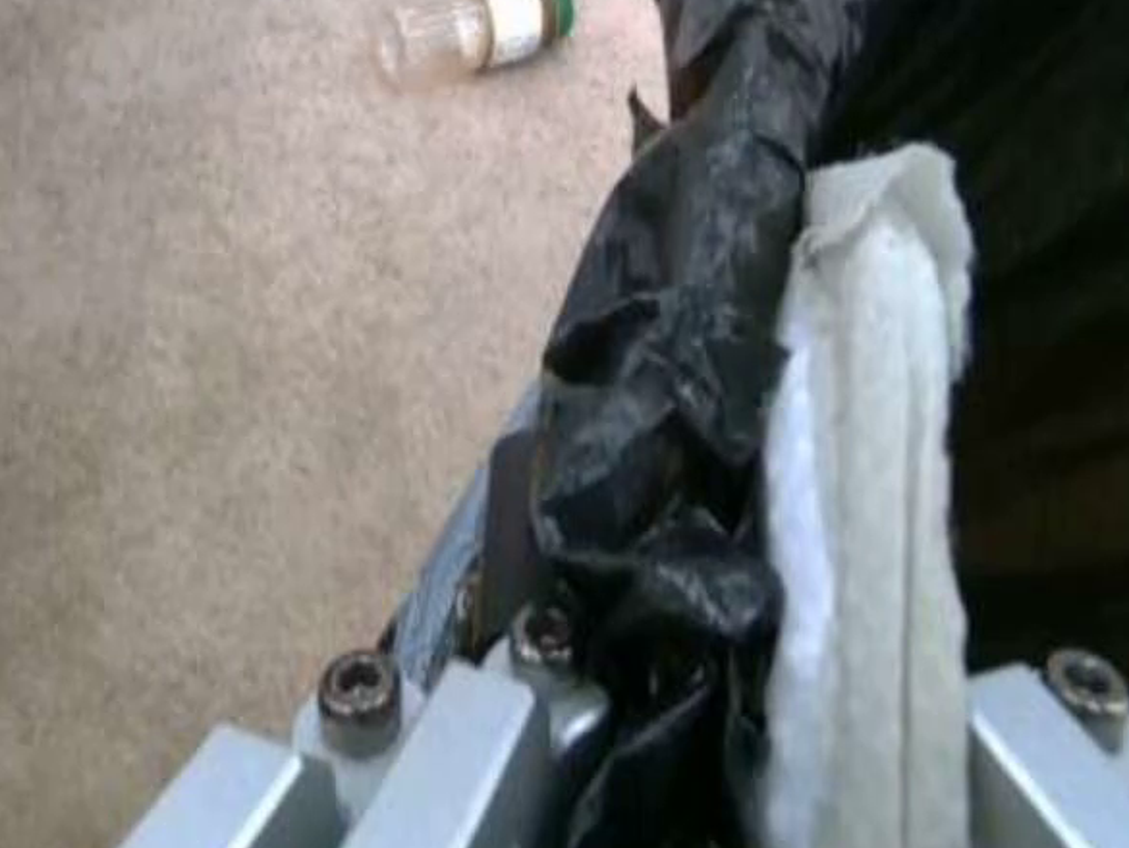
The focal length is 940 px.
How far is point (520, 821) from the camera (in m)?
0.09
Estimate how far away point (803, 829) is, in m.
0.09
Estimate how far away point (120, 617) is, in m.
0.48
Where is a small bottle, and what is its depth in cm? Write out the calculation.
Location: (475, 26)
Opposite edges: (377, 47), (576, 11)
Span in pixels = √((576 − 377)² + (47 − 11)²) = 202 px
Physical span ≈ 16.5 cm
Distance = focal length × physical span / span in pixels = 940 × 16.5 / 202 = 76.8 cm
